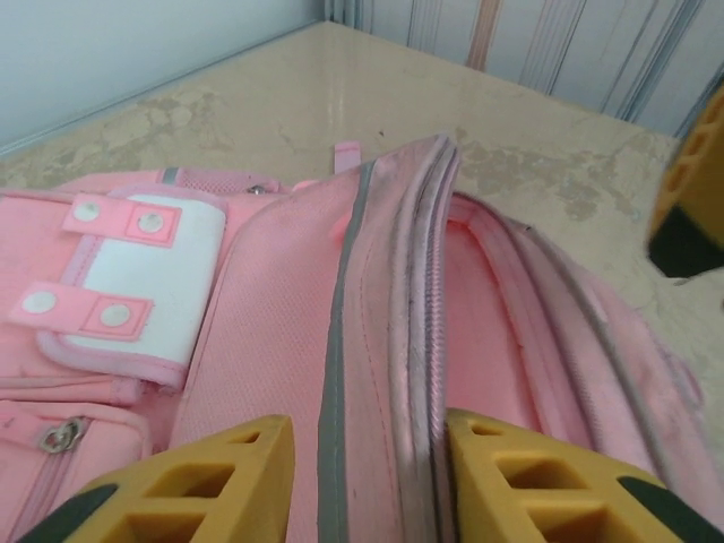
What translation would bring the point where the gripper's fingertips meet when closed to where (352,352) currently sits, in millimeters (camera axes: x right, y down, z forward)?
(-2, -16, 2)

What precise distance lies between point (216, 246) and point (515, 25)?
0.560 m

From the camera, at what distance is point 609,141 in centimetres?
48.8

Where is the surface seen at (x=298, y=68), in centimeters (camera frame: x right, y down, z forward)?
(-7.8, -26.2, 57.4)

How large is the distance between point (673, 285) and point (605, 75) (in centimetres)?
35.0

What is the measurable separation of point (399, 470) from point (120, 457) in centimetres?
14.3

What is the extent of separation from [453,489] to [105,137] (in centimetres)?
49.3

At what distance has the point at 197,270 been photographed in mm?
229

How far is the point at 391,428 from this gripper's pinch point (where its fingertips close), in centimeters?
1.7

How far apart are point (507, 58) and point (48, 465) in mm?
680

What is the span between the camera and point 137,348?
20.0cm

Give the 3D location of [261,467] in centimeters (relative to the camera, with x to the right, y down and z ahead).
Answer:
(-1.5, 3.1, 6.9)

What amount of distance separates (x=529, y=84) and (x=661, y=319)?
429 millimetres

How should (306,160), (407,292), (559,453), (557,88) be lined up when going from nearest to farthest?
(559,453)
(407,292)
(306,160)
(557,88)

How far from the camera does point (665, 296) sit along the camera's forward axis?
33.9 cm

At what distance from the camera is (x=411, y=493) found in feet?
0.237

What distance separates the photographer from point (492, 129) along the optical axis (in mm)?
493

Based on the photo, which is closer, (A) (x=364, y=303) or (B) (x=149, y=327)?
(A) (x=364, y=303)

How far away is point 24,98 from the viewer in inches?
19.22

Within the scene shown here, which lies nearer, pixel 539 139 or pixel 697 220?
pixel 697 220

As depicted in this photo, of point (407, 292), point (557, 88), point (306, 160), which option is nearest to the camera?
point (407, 292)

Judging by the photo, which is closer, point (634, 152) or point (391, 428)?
point (391, 428)

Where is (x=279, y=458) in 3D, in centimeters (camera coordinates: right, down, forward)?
(-1.4, 3.5, 8.1)

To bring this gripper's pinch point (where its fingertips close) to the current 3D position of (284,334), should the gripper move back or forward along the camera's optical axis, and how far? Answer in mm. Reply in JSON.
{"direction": "forward", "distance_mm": 111}

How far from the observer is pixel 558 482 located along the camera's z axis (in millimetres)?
68

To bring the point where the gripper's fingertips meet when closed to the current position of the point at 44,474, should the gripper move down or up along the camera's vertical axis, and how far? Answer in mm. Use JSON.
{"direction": "down", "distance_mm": 44}

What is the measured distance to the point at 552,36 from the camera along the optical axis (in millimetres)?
576
